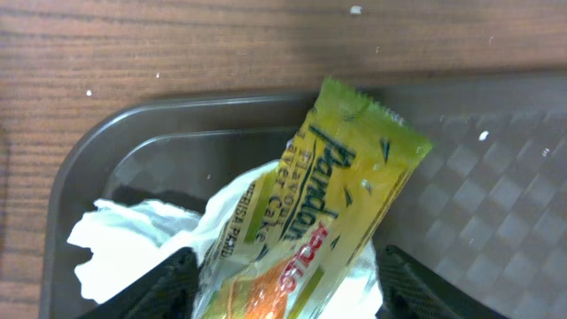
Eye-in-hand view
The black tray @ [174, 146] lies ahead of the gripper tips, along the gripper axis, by 2.5 inches.
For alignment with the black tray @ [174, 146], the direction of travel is left.
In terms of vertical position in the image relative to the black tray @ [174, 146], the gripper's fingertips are further down.
